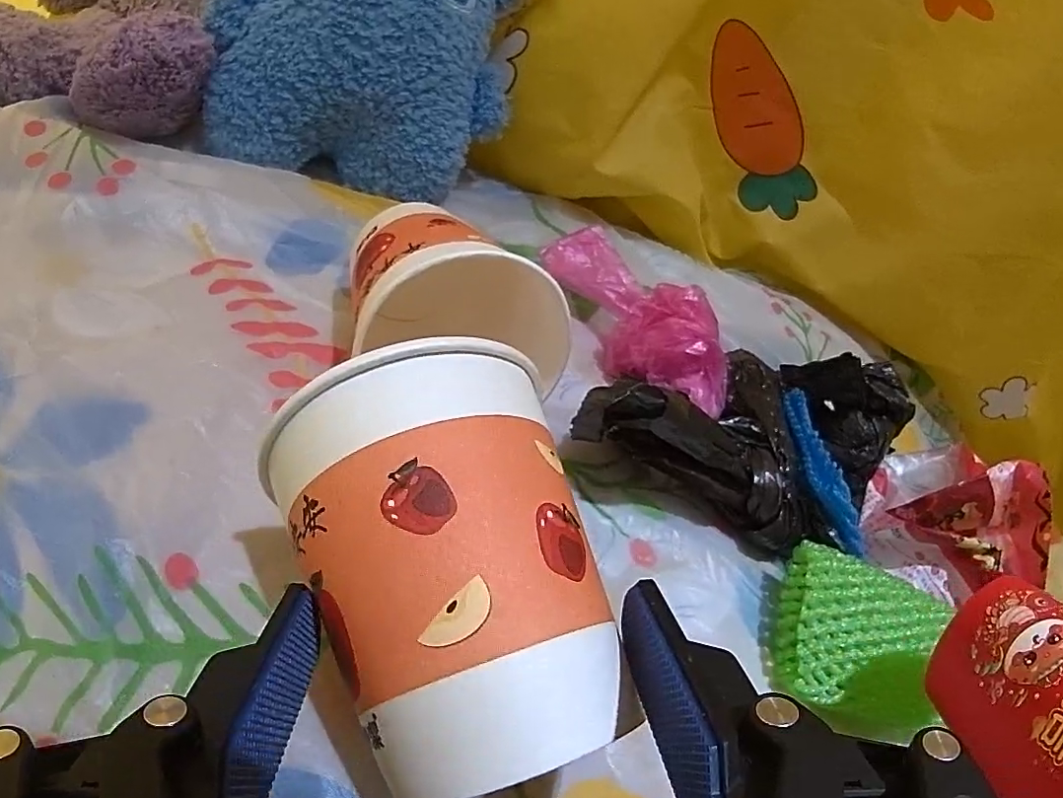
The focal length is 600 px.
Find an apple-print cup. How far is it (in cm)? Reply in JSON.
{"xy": [416, 479], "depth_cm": 10.4}
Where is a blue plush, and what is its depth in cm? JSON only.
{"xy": [350, 56], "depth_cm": 27.2}
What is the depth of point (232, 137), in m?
0.282
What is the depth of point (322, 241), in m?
0.267
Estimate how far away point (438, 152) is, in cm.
32.5
